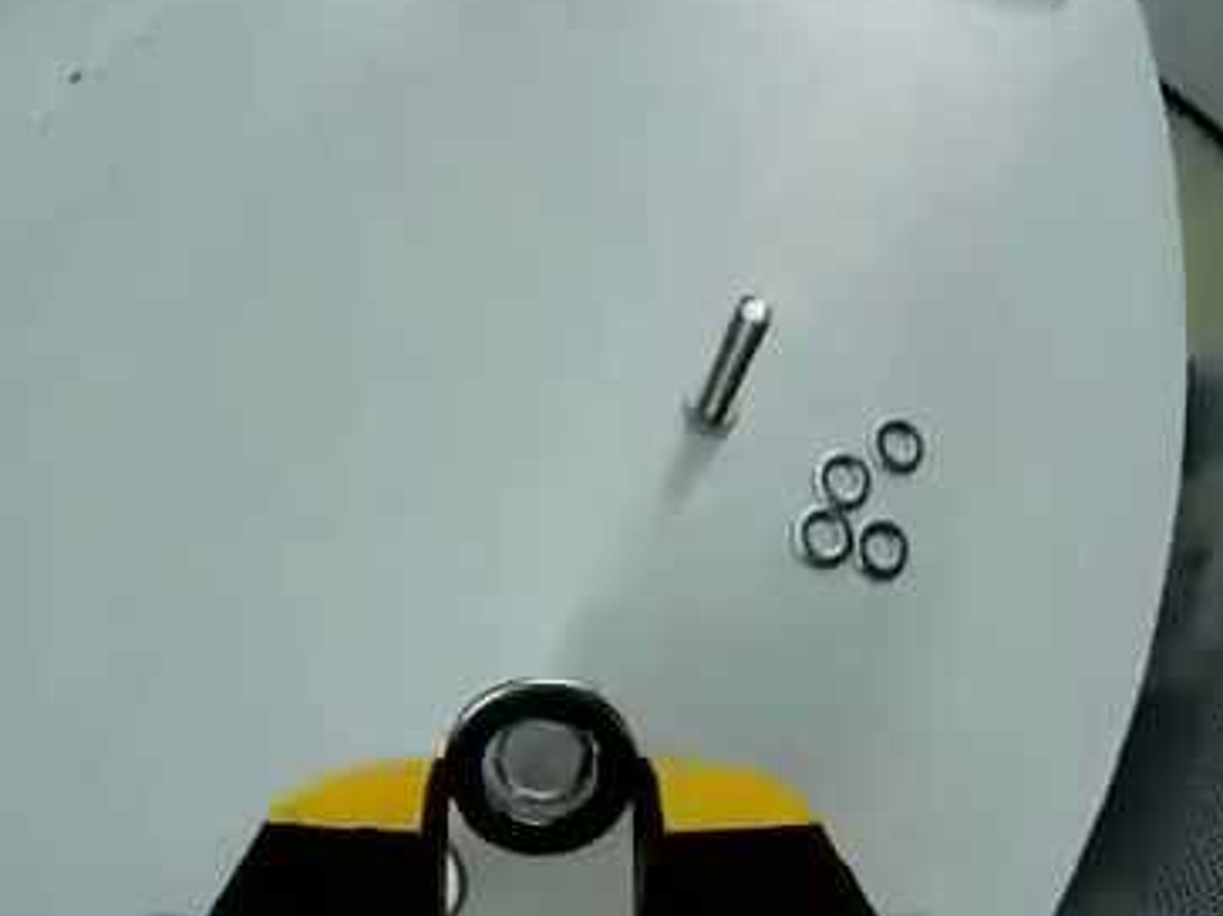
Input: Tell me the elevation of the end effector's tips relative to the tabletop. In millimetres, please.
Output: 70 mm
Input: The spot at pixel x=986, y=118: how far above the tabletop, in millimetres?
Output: 0 mm
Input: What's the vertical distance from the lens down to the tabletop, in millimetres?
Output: 203 mm
